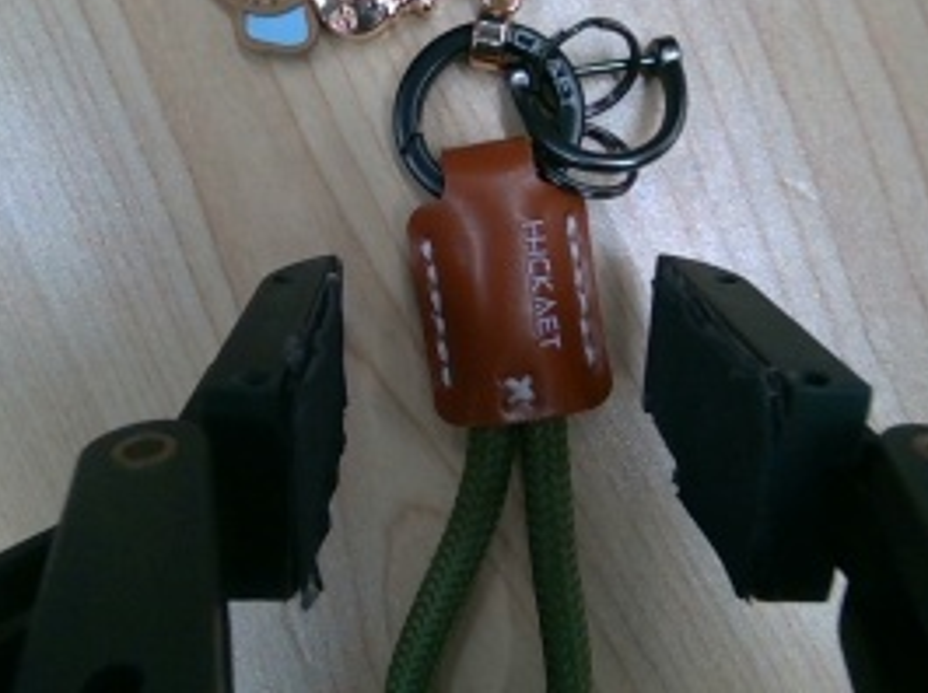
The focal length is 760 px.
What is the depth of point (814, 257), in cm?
11.6
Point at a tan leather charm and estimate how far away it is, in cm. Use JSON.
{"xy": [499, 236], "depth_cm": 10.5}
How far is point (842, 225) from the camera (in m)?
0.116
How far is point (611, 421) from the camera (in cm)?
11.8
